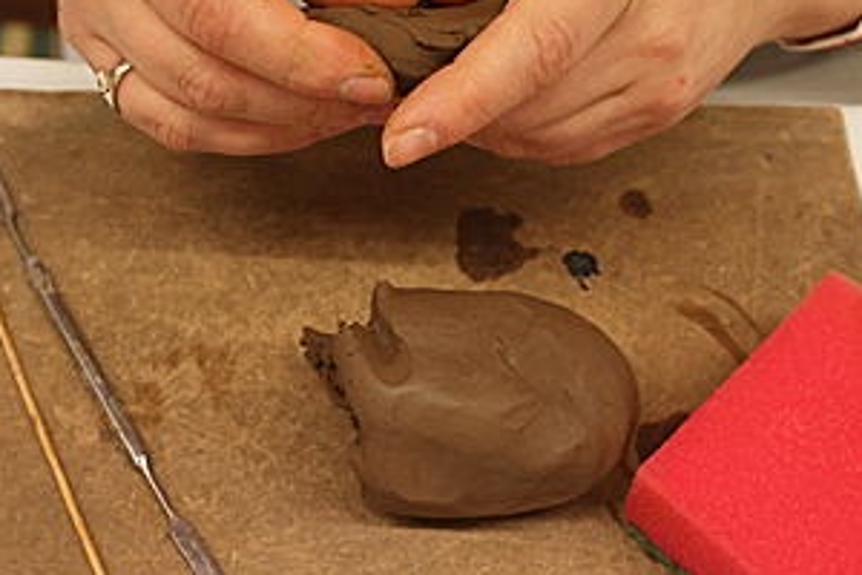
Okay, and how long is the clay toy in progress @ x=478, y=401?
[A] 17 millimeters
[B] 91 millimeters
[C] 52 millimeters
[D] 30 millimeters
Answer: B
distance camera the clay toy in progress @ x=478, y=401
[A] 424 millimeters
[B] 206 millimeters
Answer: A
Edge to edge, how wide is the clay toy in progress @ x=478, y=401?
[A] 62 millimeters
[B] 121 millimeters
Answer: A
